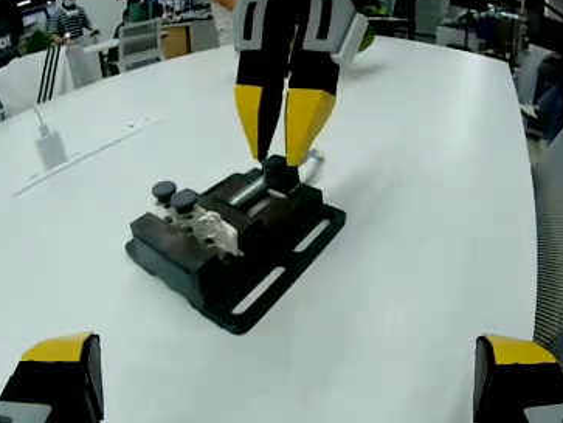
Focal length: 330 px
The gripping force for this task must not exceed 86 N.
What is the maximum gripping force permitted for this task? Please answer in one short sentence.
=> The maximum permitted gripping force is 86 N.
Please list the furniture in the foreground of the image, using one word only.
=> Table
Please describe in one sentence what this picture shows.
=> A robotic gripper with yellow-tipped fingers reaches down to a black mechanical device on a white table, with an indoor workspace in the background.
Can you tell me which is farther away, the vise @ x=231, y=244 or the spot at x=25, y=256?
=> the spot at x=25, y=256
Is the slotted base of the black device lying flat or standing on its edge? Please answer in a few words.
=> Lying flat.
